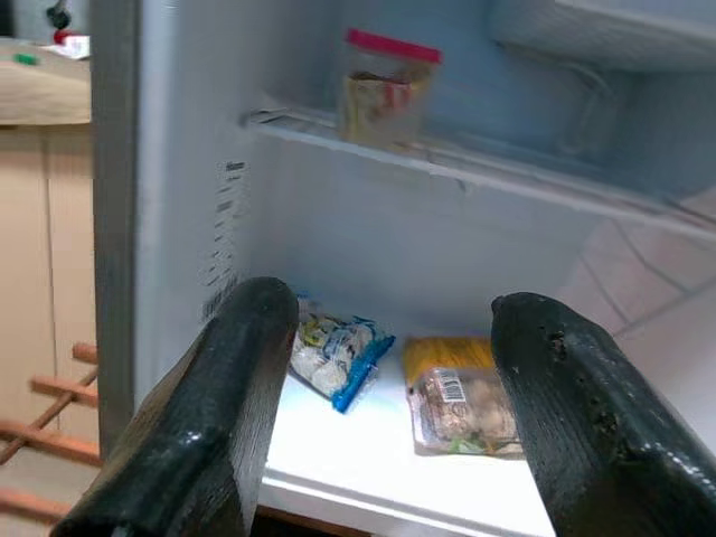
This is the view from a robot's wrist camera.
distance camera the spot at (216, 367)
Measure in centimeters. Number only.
6.4
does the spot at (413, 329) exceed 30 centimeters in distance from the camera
yes
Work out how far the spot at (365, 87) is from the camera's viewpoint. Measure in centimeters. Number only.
30.4
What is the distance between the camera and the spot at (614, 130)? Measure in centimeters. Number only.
49.1
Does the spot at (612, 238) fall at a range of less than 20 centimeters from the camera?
no
